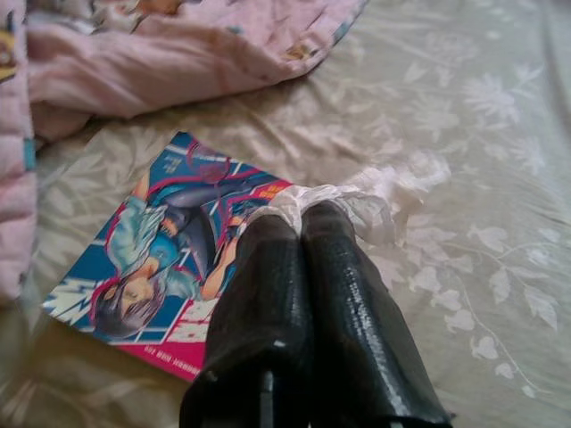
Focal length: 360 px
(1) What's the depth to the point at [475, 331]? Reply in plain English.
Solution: In this image, the depth of the point at [475, 331] is roughly 33.7 cm.
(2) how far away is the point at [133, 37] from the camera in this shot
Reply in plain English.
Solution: The point at [133, 37] lies at roughly 41.9 cm from the camera.
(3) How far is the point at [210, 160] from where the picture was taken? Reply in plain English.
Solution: The point at [210, 160] has a depth from the camera of 39.3 cm.
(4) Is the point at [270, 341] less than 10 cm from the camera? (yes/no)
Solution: Yes.
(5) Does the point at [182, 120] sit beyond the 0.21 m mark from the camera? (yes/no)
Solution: Yes.
